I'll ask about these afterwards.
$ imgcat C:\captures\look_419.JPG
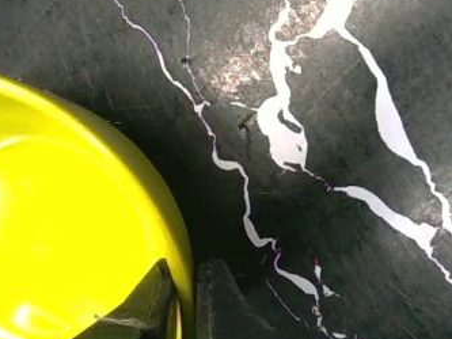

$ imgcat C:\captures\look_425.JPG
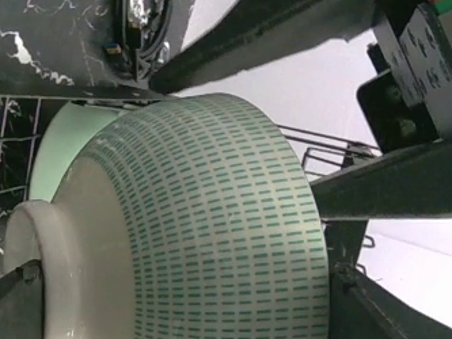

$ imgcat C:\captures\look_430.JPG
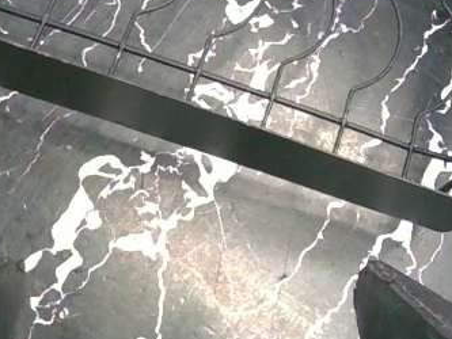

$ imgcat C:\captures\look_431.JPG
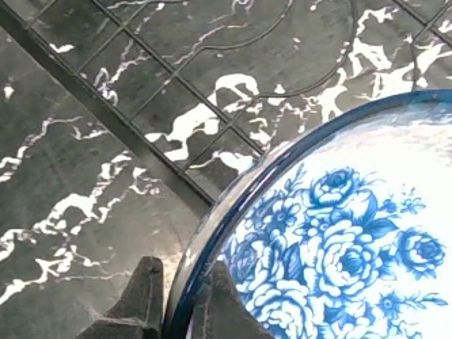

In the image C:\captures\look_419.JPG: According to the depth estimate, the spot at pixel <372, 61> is 15.3 cm from the camera.
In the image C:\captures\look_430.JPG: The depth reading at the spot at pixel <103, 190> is 27.1 cm.
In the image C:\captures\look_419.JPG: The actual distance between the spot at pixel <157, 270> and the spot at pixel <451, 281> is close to 8.1 cm.
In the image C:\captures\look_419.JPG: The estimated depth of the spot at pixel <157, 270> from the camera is 13.1 cm.
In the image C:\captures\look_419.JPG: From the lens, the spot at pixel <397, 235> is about 15.9 cm away.
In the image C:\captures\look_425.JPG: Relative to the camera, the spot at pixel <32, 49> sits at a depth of 41.3 cm.
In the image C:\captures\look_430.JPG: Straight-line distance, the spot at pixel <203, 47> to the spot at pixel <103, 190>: 8.7 cm.
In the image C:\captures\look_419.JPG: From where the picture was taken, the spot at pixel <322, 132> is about 15.9 cm away.
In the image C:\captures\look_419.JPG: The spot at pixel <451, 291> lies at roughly 15.8 cm from the camera.
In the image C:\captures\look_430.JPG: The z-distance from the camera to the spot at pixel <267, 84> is 29.8 cm.
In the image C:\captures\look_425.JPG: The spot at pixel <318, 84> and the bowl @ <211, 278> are 67.2 cm apart.
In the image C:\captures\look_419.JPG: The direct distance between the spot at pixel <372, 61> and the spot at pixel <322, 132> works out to 2.2 cm.
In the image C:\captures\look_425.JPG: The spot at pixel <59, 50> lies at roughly 45.1 cm from the camera.
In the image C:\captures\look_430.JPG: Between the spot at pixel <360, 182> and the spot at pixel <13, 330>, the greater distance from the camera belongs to the spot at pixel <360, 182>.
